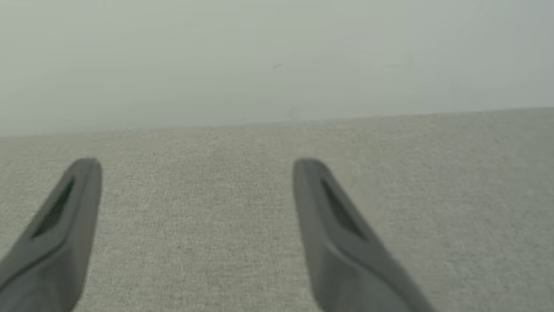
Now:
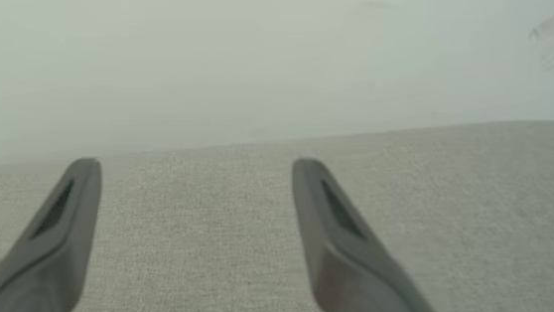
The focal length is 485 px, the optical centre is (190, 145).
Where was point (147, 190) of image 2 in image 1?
[184, 162]
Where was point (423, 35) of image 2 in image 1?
[467, 17]
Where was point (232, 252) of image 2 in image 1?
[274, 226]
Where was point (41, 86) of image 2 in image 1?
[74, 59]
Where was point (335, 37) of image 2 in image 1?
[375, 16]
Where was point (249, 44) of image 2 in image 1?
[286, 21]
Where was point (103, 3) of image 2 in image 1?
out of view
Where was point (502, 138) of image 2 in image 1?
[550, 123]
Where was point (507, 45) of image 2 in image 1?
out of view
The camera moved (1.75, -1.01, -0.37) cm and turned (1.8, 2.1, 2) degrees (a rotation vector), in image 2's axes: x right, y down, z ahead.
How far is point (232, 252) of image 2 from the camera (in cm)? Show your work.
Same point in image 1: (274, 226)
Lens distortion: small
Corrected for the turn = (274, 226) rotated by (-1.8, -2.1, -2) degrees = (259, 239)
Disparity in x = 259 - 232 = 27 px
Pixels from centre = 259 - 190 = 69 px
Depth = (focal length * move right - pixels from centre * move ahead) / disparity = (485 * 1.75 - 69 * (-0.37)) / 27 = (848.75 - (-25.53)) / 27 = 874.28 / 27 = 32.4 cm
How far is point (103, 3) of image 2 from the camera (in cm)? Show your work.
Same point in image 1: out of view, so can't triangulate
Depth ~ 58.7 cm
